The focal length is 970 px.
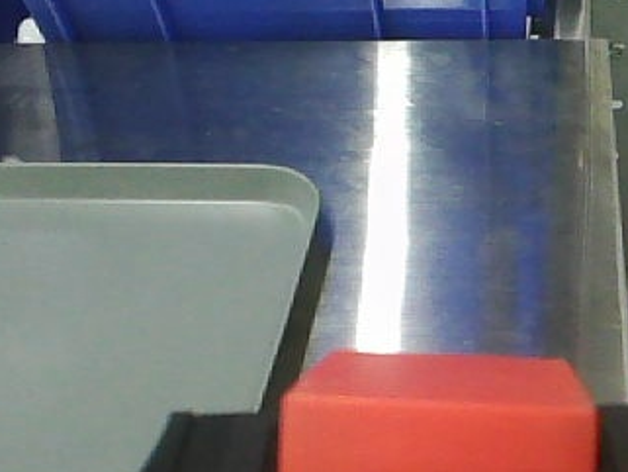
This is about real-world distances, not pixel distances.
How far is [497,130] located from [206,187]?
149mm

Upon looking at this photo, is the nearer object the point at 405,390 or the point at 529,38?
the point at 405,390

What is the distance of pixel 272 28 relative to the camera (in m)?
0.593

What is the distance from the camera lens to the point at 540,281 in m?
0.404

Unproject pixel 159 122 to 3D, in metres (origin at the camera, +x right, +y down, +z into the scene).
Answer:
(-0.083, -0.062, 0.537)

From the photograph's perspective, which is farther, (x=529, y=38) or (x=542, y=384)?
(x=529, y=38)

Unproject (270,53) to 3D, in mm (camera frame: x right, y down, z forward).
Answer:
(-25, -108, 576)

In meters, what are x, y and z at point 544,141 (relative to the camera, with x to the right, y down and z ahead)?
(0.116, -0.048, 0.479)

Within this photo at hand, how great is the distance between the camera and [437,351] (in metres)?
0.381

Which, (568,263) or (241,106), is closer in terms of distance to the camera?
(568,263)

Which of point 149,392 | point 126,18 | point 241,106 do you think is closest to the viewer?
point 149,392

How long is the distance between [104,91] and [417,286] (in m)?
0.253

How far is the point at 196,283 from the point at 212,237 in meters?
0.029

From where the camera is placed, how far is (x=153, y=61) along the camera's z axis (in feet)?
1.939

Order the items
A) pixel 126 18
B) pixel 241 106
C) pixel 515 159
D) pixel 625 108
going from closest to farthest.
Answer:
pixel 515 159 < pixel 241 106 < pixel 126 18 < pixel 625 108

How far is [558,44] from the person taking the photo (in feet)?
1.795

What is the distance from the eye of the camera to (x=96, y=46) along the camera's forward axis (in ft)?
2.020

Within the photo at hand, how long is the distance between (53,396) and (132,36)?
0.969 ft

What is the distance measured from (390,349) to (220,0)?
284 millimetres

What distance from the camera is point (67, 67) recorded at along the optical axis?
0.603m

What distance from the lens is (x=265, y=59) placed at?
1.881 ft

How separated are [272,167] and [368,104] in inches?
3.30

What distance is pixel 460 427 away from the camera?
3.83 inches
